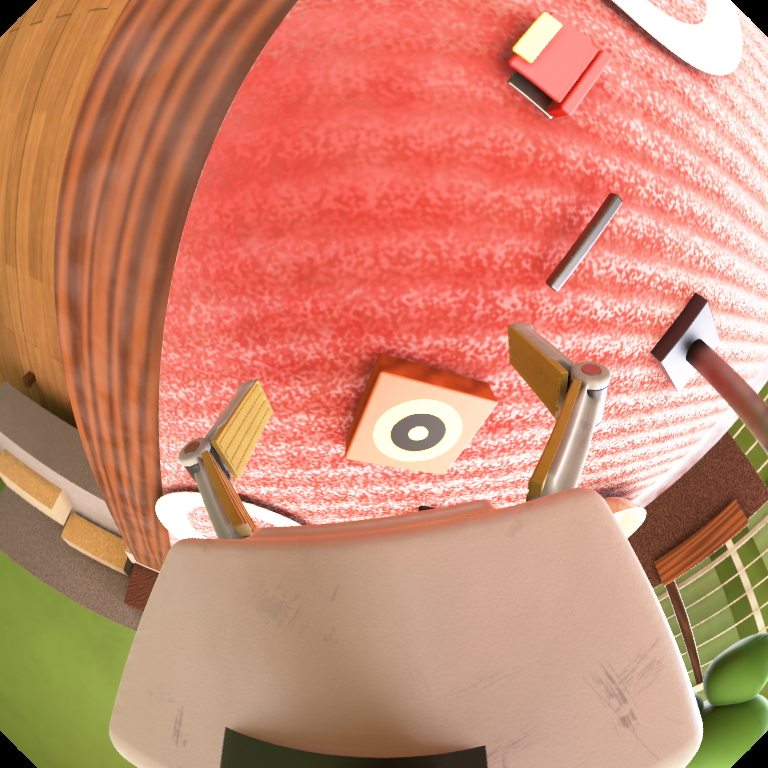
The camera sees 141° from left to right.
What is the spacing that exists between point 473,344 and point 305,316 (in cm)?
11.4

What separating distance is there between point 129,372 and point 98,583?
6.549 feet

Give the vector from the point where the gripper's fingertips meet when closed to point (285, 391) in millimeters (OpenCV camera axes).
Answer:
(-73, 14, 53)

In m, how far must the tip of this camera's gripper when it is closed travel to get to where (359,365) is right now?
0.05

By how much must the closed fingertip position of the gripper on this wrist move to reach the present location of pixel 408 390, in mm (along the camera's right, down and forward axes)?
(17, 12, 30)

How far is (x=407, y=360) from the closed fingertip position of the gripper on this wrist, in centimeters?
4.6

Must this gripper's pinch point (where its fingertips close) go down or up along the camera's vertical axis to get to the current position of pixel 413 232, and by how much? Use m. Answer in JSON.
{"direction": "up", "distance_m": 0.077}

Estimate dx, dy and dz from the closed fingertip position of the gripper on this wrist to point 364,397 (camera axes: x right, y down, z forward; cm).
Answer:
(-1.3, 1.7, 4.9)

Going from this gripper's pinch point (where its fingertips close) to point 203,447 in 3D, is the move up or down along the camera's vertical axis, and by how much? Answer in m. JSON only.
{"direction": "down", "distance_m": 0.036}

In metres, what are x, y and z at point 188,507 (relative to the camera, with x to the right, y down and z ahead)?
(-0.253, 0.160, 0.327)

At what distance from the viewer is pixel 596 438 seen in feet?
0.94

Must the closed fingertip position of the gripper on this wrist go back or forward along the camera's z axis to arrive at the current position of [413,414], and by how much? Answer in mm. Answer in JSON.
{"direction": "forward", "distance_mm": 43}

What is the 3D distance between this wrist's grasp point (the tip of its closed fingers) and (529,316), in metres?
0.11

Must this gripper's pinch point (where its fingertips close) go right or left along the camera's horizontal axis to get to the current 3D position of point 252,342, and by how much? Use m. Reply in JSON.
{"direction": "left", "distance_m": 0.089}

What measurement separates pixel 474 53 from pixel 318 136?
99 mm

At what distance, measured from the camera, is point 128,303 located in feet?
0.58

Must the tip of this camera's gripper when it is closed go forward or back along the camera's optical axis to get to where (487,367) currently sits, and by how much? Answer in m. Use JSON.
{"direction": "forward", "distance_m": 0.049}

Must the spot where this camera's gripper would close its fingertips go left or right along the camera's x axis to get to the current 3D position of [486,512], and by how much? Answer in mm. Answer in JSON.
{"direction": "right", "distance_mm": 19}

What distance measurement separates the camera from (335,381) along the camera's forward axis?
0.22m

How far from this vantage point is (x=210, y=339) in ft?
0.64
